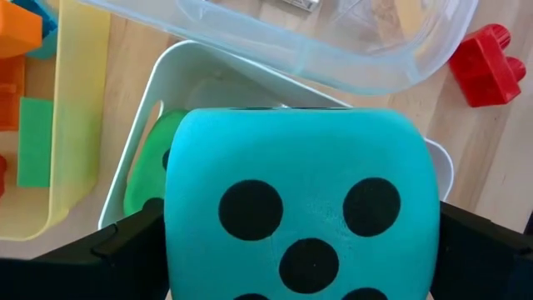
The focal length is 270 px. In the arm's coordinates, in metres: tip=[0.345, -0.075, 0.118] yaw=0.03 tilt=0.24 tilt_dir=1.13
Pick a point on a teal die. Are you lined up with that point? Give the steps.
Teal die: at (302, 208)
Going straight down, the gripper lands at: (293, 199)
Gap right in the image ≈ -0.006 m (measured parallel to the ground, though from here the point appears right of the landing spot)
Gap up in the image ≈ 0.009 m (measured parallel to the ground, though from here the point appears below the landing spot)
Image right, in the arm's axes = (cos(yaw), sin(yaw)) = (cos(0.03), sin(0.03)) = (1.000, 0.030)
Image up, in the arm's axes = (-sin(yaw), cos(yaw)) = (-0.030, 1.000)
Move = gap right × image right + gap up × image up = -0.006 × (1.000, 0.030) + 0.009 × (-0.030, 1.000) = (-0.006, 0.009) m
New position = tip + move = (0.345, -0.075) + (-0.006, 0.009) = (0.339, -0.066) m
Length of the move = √((-0.006)² + 0.009²) = 0.011 m
Lined up (within 0.02 m)? 0.011 < 0.02, so yes
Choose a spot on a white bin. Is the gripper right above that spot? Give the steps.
White bin: at (166, 75)
Going straight down, the gripper lands at: (293, 199)
Gap right in the image ≈ -0.064 m
Gap up in the image ≈ 0.058 m
Image right, in the arm's axes = (cos(yaw), sin(yaw)) = (cos(0.03), sin(0.03)) = (1.000, 0.030)
Image up, in the arm's axes = (-sin(yaw), cos(yaw)) = (-0.030, 1.000)
Move = gap right × image right + gap up × image up = -0.064 × (1.000, 0.030) + 0.058 × (-0.030, 1.000) = (-0.066, 0.056) m
New position = tip + move = (0.345, -0.075) + (-0.066, 0.056) = (0.279, -0.019) m
Length of the move = √((-0.066)² + 0.056²) = 0.087 m
Lined up (within 0.02 m)? 0.087 ≥ 0.02, so no
